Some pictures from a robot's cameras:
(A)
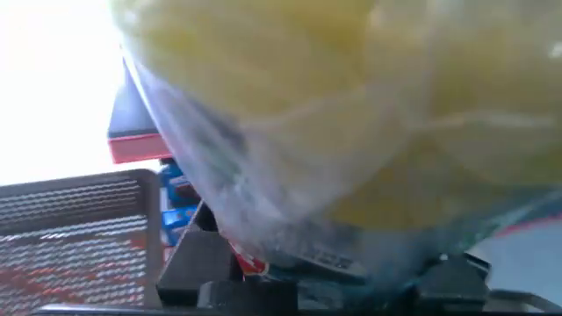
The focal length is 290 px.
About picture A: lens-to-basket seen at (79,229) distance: 45.2 cm
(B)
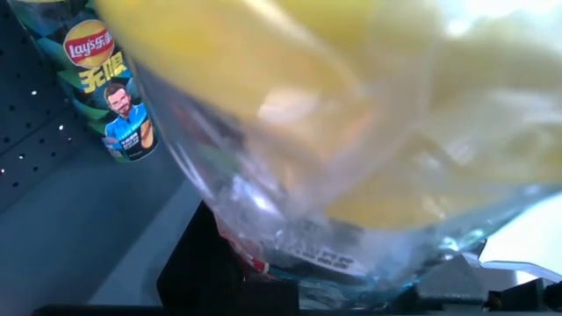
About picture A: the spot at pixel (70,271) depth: 41.8 cm
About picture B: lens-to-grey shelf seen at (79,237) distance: 29.9 cm
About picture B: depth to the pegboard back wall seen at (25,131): 31.8 cm
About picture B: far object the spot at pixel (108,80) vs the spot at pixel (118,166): the spot at pixel (118,166)
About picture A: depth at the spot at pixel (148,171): 45.0 cm
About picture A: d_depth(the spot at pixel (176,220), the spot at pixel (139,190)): 24.4 cm
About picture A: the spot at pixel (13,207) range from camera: 41.7 cm
